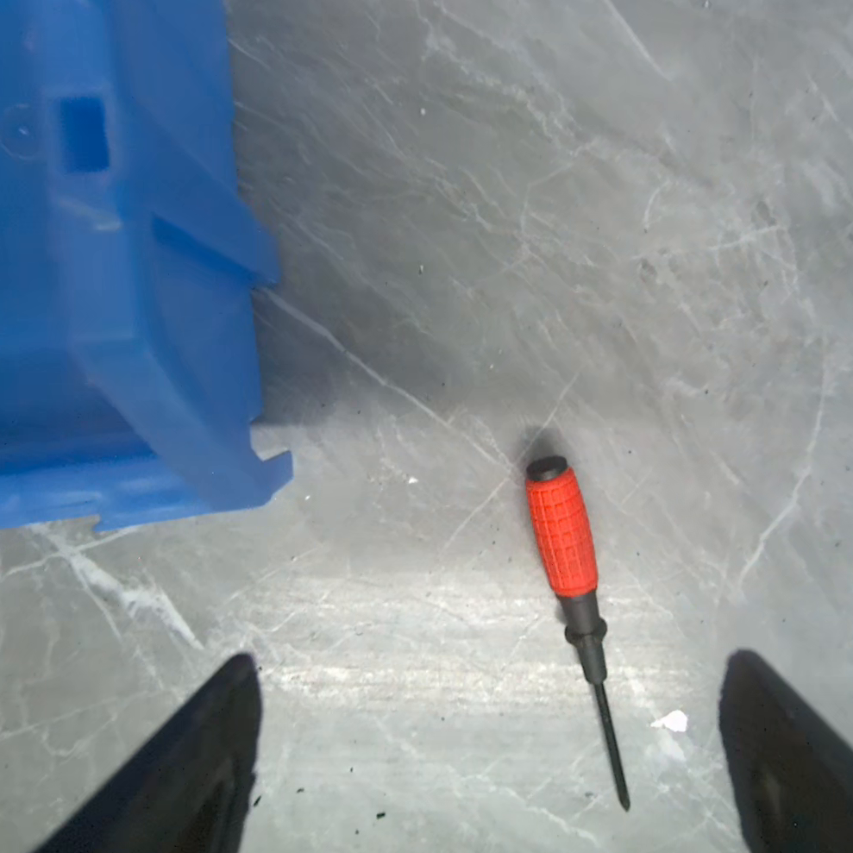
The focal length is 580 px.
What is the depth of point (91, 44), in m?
0.090
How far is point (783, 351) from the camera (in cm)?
22.3
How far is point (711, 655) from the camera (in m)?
0.217
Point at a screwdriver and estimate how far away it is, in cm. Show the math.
Position in the image: (553, 486)
Opposite edges: (545, 457), (628, 808)
Size in the image = √((628 − 545)² + (808 − 457)²) = 361 px
Physical size ≈ 12.7 cm
Depth = focal length × physical size ÷ size in the image = 580 × 12.7 ÷ 361 = 20.4 cm
